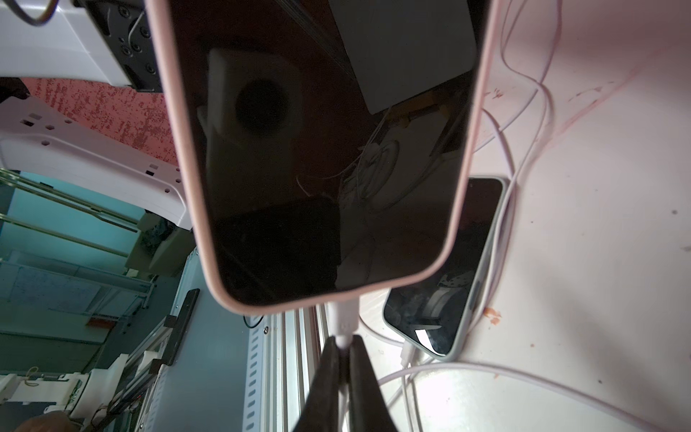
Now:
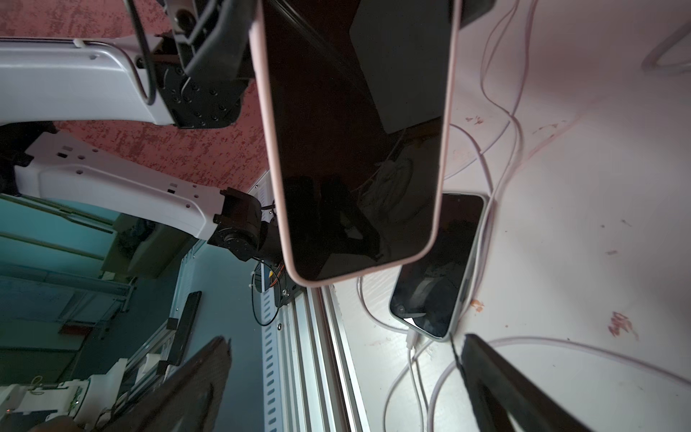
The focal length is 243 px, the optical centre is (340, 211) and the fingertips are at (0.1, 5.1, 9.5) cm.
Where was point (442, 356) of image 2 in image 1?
[444, 380]
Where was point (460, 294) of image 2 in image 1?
[469, 300]
